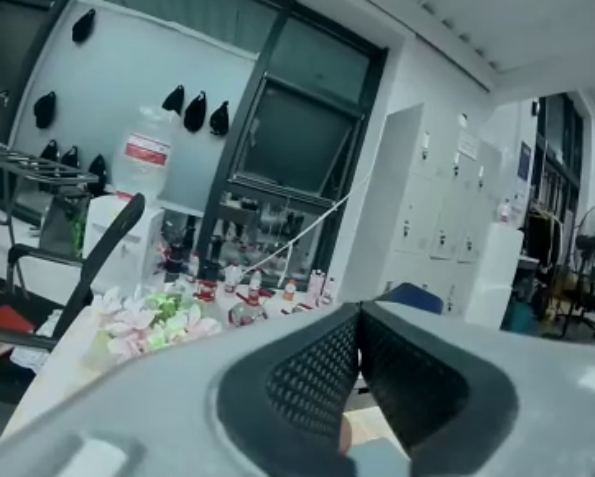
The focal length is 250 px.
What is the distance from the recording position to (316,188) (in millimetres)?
2133

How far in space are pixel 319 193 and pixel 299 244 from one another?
47.1cm

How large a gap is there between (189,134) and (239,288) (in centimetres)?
110.0

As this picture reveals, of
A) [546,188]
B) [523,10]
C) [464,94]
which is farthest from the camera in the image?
[546,188]

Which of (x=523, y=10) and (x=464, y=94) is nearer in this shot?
(x=523, y=10)

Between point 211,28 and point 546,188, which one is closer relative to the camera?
point 211,28

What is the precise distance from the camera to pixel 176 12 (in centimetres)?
138.4

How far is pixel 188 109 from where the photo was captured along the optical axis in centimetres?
155.4

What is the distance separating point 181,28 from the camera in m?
1.391

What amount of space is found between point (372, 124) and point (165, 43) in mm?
1688

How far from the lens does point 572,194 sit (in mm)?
3343

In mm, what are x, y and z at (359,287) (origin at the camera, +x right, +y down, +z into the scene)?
(373, 312, 1545)

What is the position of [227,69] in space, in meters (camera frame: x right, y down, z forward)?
(-0.566, -1.174, 1.562)

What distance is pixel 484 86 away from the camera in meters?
1.706

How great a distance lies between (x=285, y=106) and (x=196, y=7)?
3.541ft

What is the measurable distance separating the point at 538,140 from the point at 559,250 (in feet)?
5.897

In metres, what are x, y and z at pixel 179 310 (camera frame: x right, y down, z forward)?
(-0.198, 0.123, 0.426)

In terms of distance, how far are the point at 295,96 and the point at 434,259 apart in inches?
61.71

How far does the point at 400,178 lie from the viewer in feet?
4.302

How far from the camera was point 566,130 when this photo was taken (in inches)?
115.92

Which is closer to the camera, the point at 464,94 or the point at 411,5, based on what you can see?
the point at 411,5

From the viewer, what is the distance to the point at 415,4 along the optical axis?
127.5 cm

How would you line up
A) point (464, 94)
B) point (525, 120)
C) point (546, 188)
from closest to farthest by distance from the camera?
point (464, 94), point (525, 120), point (546, 188)
